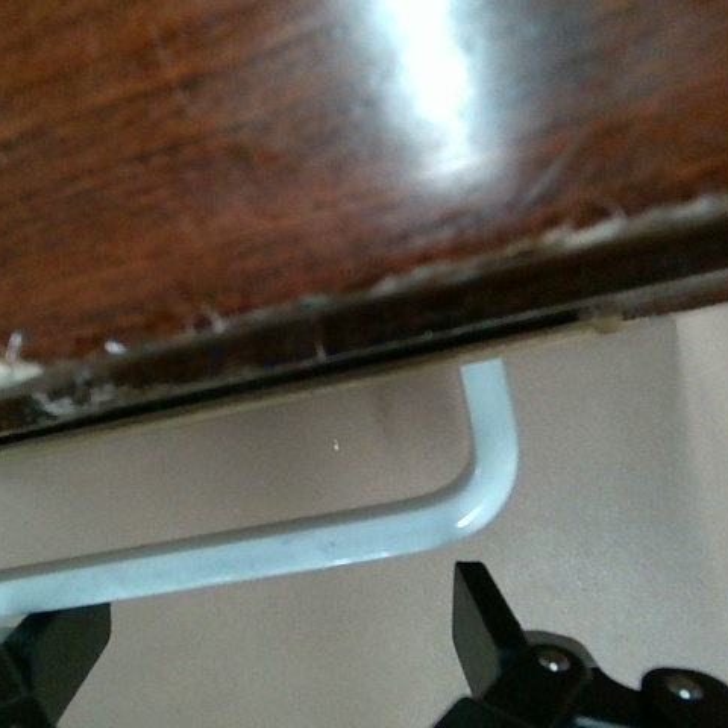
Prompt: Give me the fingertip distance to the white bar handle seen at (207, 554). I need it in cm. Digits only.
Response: 6.4

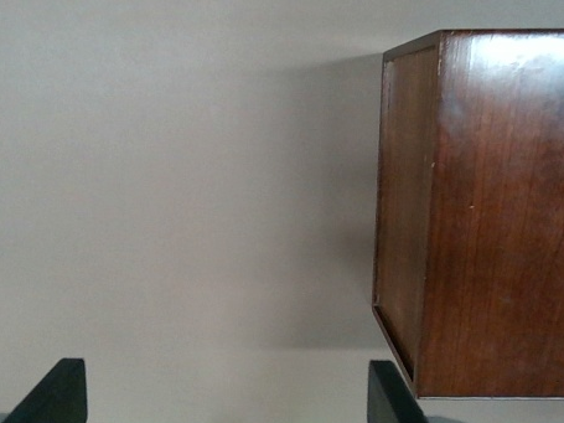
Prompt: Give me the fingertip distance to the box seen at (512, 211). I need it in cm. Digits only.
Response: 35.9

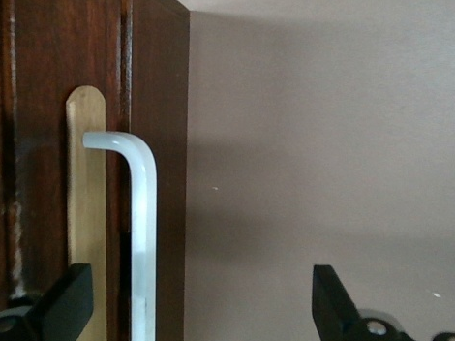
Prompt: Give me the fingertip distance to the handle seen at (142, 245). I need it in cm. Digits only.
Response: 3.1

